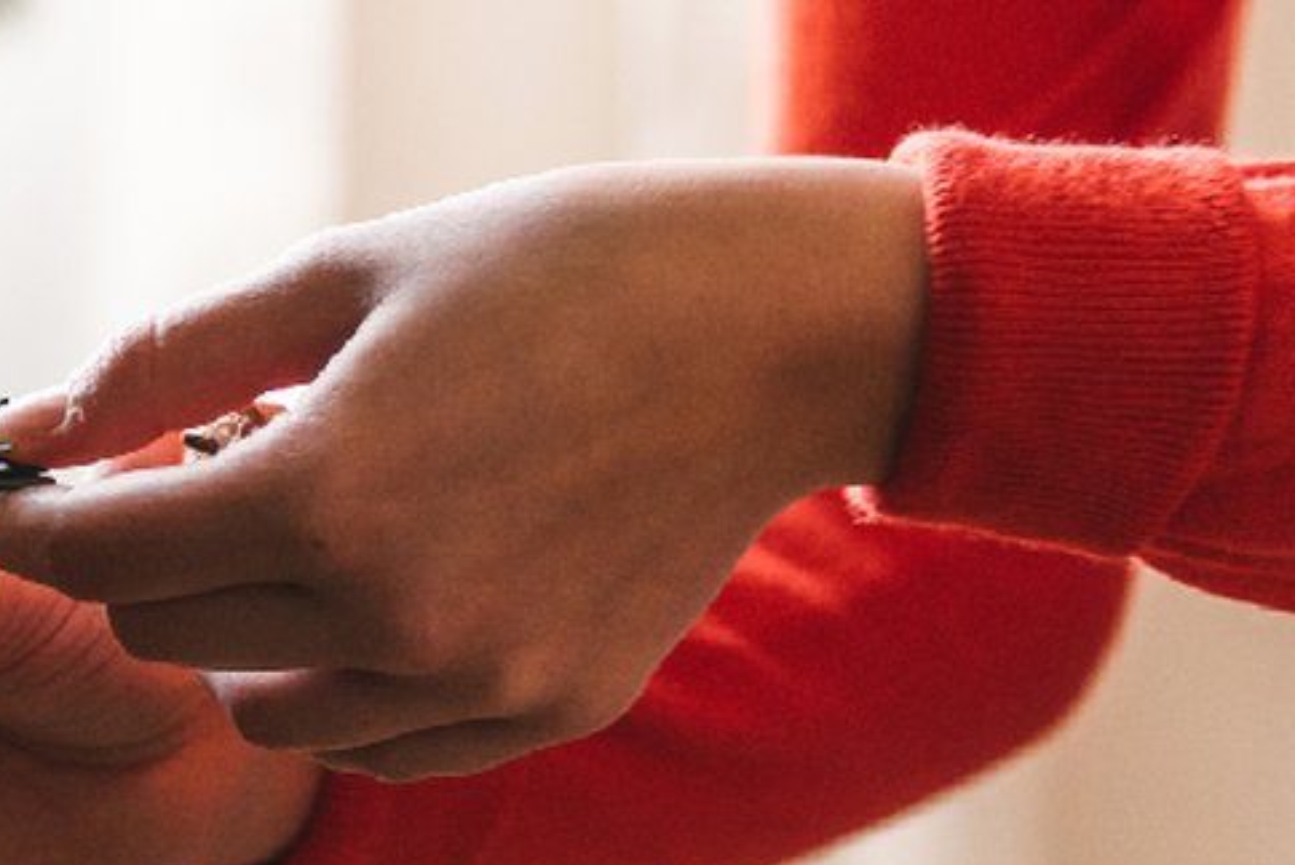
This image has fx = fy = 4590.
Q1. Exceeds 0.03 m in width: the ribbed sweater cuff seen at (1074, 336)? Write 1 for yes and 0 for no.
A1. 1

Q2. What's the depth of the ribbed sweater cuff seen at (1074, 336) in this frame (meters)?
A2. Approx. 0.738 m.

